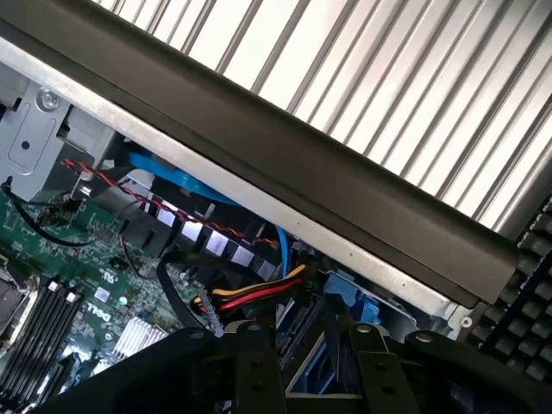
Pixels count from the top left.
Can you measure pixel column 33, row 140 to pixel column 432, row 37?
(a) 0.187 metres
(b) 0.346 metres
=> b
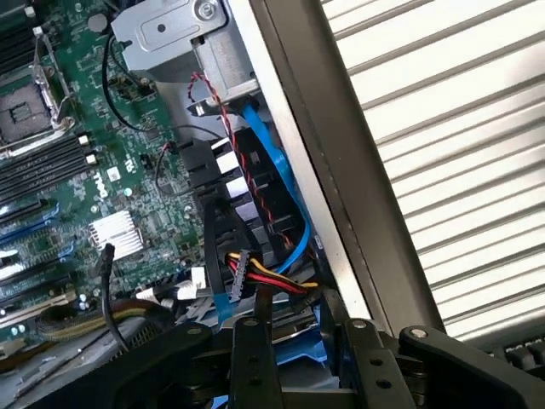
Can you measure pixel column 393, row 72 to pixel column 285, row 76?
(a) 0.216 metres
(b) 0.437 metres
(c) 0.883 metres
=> a
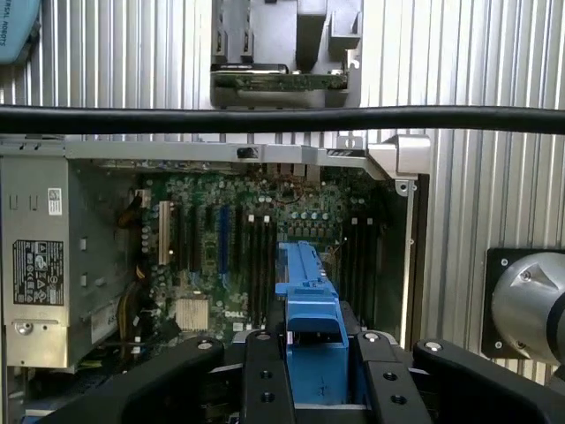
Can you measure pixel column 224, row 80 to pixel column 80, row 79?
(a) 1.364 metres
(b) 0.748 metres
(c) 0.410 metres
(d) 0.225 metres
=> d
